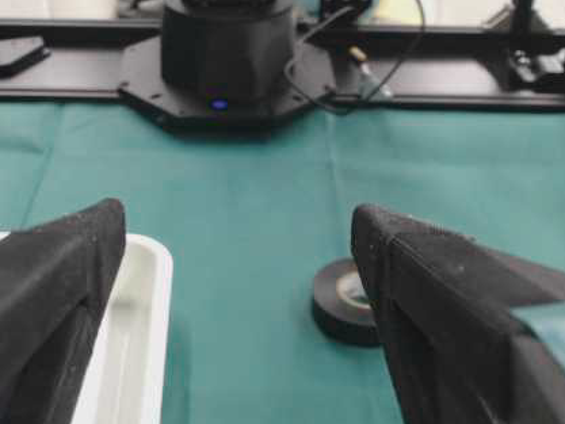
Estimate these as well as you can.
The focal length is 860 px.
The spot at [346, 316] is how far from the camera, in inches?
21.5 in.
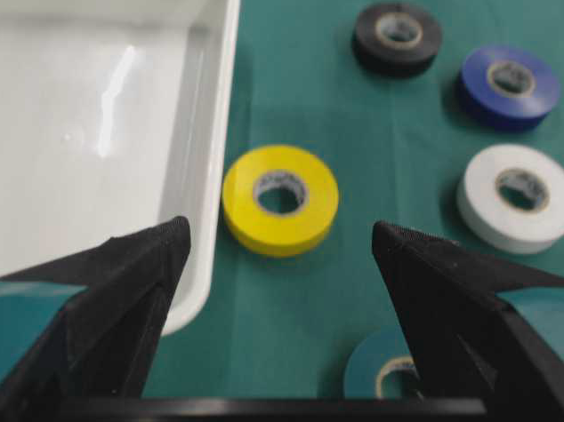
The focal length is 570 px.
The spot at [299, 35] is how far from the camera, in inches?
18.1 in.
